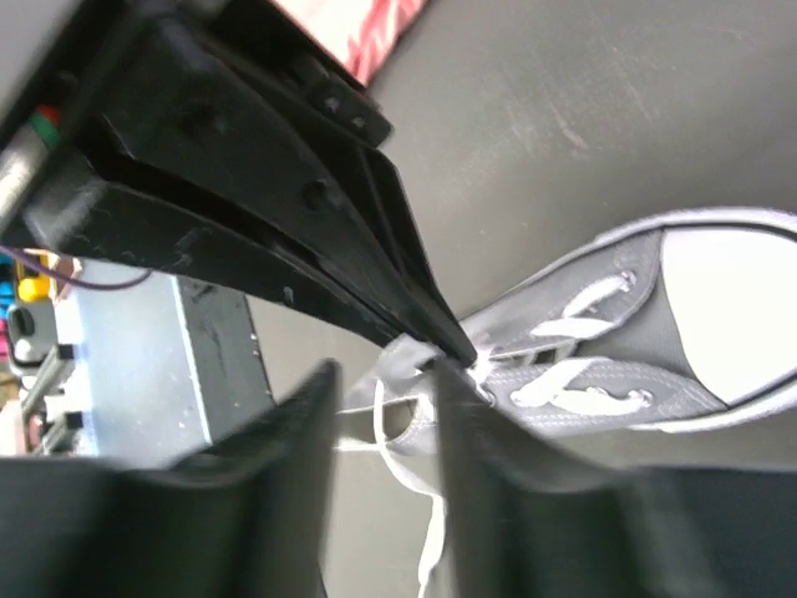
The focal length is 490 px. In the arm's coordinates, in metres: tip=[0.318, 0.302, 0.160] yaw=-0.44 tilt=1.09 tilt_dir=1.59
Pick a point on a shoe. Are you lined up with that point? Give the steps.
Shoe: at (660, 327)
Going straight down, the gripper lands at: (517, 356)
Offset right in the image ≈ 0.057 m
Offset up in the image ≈ 0.013 m
Image right, in the arm's axes = (cos(yaw), sin(yaw)) = (cos(-0.44), sin(-0.44)) = (0.905, -0.426)
Image up, in the arm's axes = (-sin(yaw), cos(yaw)) = (0.426, 0.905)
Move = offset right × image right + offset up × image up = 0.057 × (0.905, -0.426) + 0.013 × (0.426, 0.905) = (0.057, -0.013) m
New position = tip + move = (0.318, 0.302) + (0.057, -0.013) = (0.375, 0.289) m
Distance to move = √(0.057² + (-0.013)²) = 0.058 m
Lined up (within 0.02 m)? 0.058 ≥ 0.02, so no
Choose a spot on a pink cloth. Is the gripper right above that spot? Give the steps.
Pink cloth: at (358, 31)
Going straight down, the gripper lands at: (517, 356)
Offset right in the image ≈ -0.128 m
Offset up in the image ≈ 0.214 m
Image right, in the arm's axes = (cos(yaw), sin(yaw)) = (cos(-0.44), sin(-0.44)) = (0.905, -0.426)
Image up, in the arm's axes = (-sin(yaw), cos(yaw)) = (0.426, 0.905)
Move = offset right × image right + offset up × image up = -0.128 × (0.905, -0.426) + 0.214 × (0.426, 0.905) = (-0.025, 0.248) m
New position = tip + move = (0.318, 0.302) + (-0.025, 0.248) = (0.293, 0.550) m
Distance to move = √((-0.025)² + 0.248²) = 0.249 m
Lined up (within 0.02 m)? 0.249 ≥ 0.02, so no
